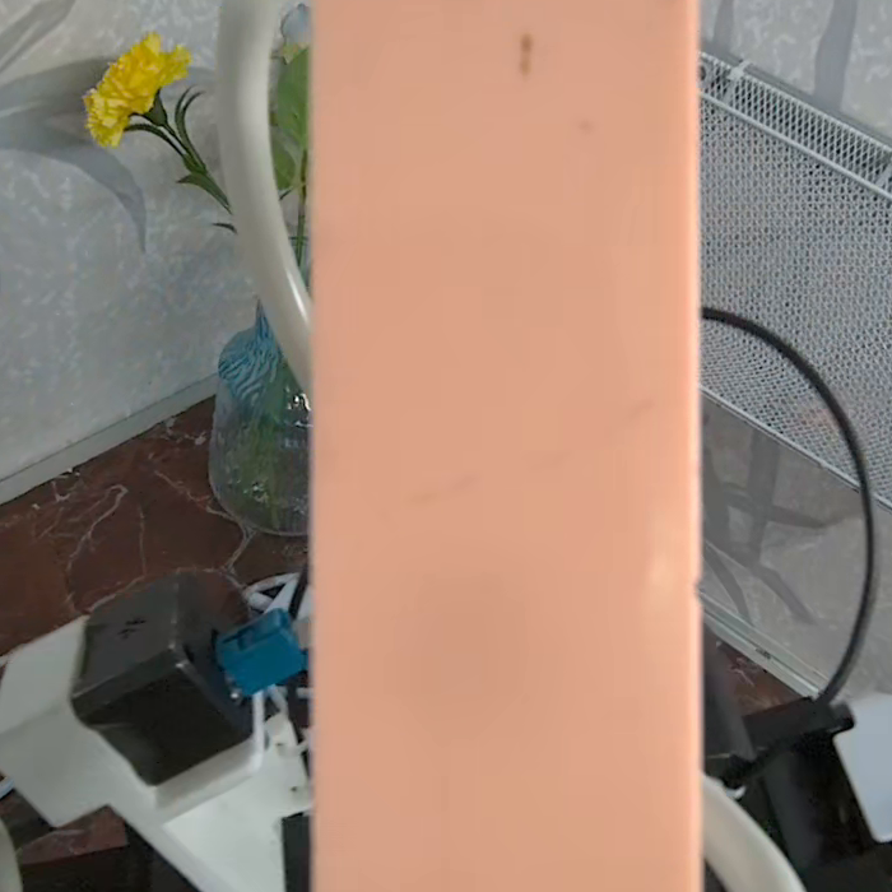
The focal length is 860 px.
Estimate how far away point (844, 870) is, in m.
0.26
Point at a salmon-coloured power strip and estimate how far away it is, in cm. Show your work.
Position in the image: (501, 19)
Edge pixels: (312, 543), (698, 543)
Span in the image = 698 - 312 = 386 px
Actual span ~ 3.0 cm
Depth = focal length * actual span / span in the image = 860 * 3.0 / 386 = 6.7 cm
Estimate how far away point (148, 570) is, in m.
0.63
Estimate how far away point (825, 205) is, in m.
0.65
